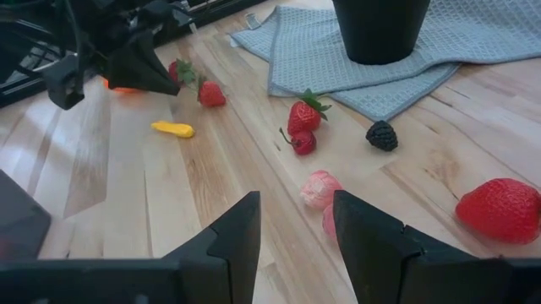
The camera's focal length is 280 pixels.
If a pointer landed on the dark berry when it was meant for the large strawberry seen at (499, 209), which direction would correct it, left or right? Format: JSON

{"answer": "right"}

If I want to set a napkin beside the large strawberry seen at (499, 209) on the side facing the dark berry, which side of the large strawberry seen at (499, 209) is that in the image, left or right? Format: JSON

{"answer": "left"}

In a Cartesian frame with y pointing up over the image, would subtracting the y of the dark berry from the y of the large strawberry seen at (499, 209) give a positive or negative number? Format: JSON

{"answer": "negative"}

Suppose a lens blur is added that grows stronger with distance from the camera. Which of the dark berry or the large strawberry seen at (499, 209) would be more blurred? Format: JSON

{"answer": "the dark berry"}

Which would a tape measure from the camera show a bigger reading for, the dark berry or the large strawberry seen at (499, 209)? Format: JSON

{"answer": "the dark berry"}

